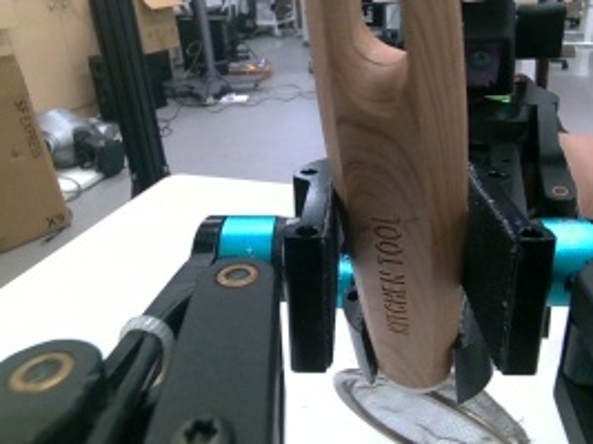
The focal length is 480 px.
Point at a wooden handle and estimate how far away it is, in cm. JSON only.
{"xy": [392, 94], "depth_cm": 7.9}
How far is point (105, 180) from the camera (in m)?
2.22
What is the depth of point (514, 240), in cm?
7.3
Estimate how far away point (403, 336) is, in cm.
9.9
